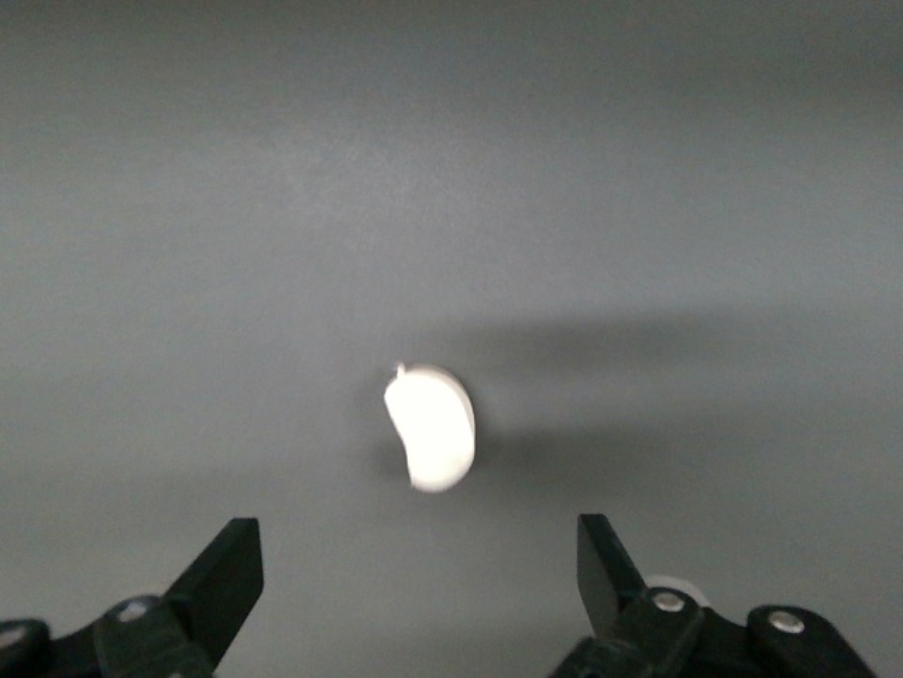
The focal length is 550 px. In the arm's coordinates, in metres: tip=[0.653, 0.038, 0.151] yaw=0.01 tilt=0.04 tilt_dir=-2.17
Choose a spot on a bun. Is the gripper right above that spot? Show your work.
Bun: pixel (433, 428)
Spot straight below the gripper: (442, 431)
Error right in the picture ≈ -0.005 m
Error up in the picture ≈ 0.002 m
Picture right, in the arm's axes = (cos(yaw), sin(yaw)) = (cos(0.01), sin(0.01)) = (1.000, 0.010)
Picture up, in the arm's axes = (-sin(yaw), cos(yaw)) = (-0.010, 1.000)
Move = error right × picture right + error up × picture up = -0.005 × (1.000, 0.010) + 0.002 × (-0.010, 1.000) = (-0.005, 0.002) m
Goal = tip + move = (0.653, 0.038) + (-0.005, 0.002) = (0.648, 0.040) m
Distance to move = √((-0.005)² + 0.002²) = 0.005 m
Lined up (within 0.02 m)? 0.005 < 0.02, so yes
